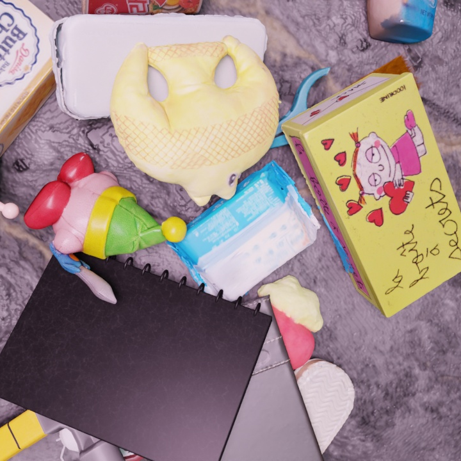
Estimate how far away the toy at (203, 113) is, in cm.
54.8
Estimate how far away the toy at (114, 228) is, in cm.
56.2
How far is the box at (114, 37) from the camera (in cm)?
57.0
